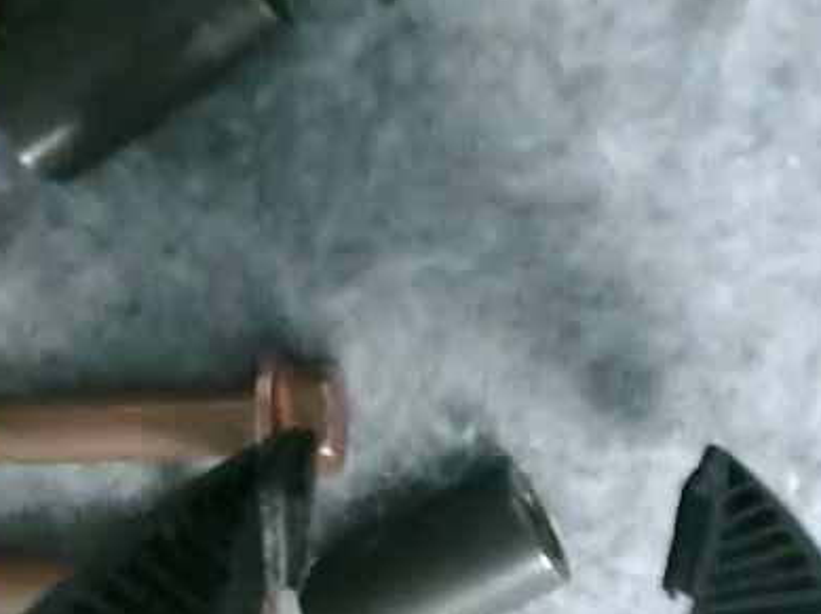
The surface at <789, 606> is 4 centimeters above the table.
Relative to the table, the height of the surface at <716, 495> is 2 centimeters.
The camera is 11 centimeters above the table.
